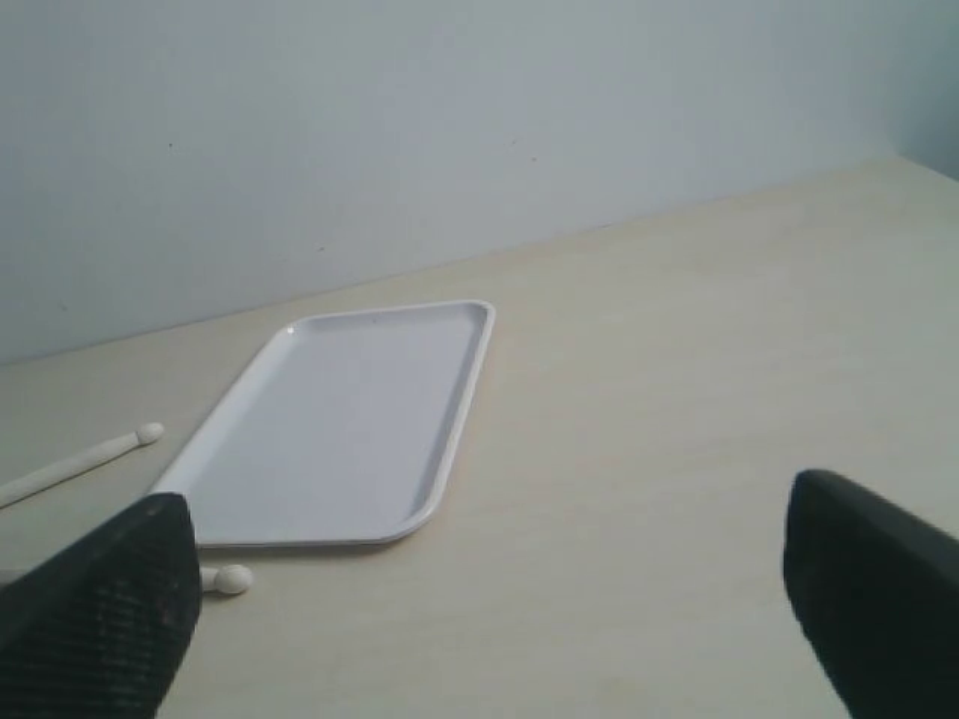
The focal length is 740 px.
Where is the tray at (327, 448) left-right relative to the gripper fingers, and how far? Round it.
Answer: left: 10cm
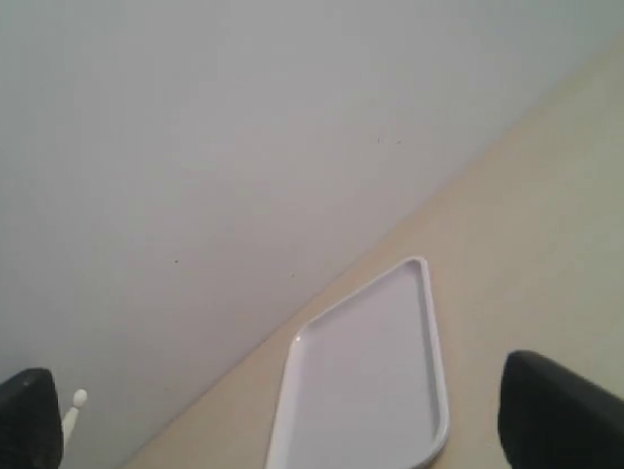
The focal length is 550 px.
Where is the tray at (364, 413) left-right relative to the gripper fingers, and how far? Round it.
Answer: right: 8cm
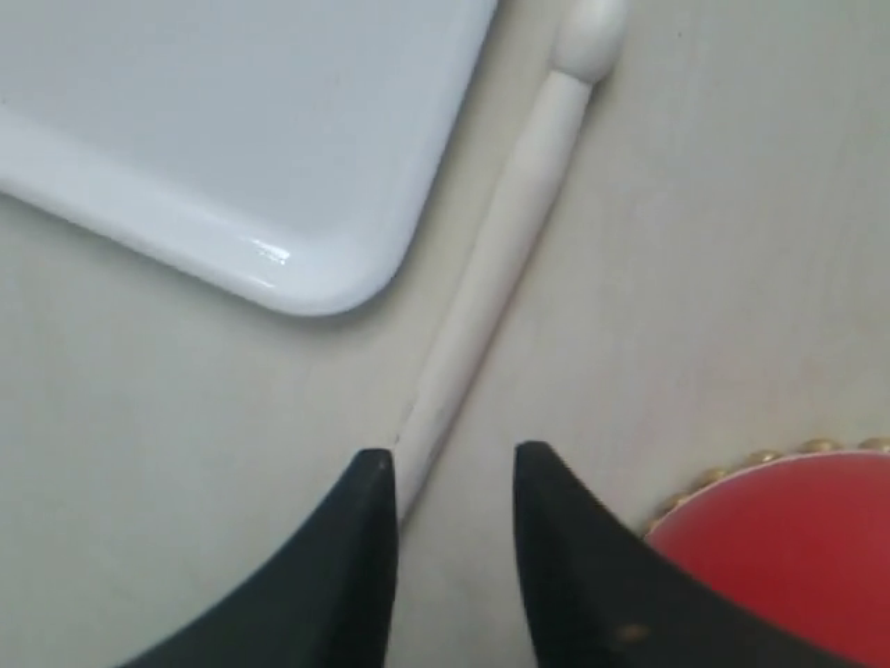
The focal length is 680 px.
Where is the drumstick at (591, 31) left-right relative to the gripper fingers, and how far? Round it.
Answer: right: 3cm
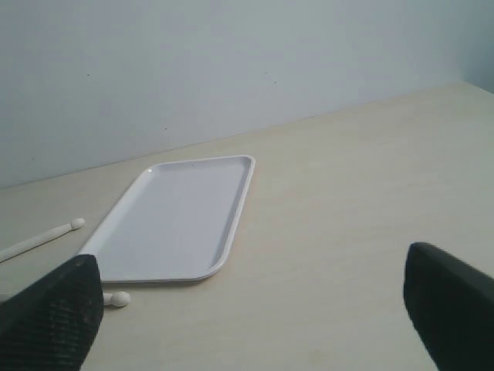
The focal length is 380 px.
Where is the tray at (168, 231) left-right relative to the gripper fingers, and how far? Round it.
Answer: left: 10cm
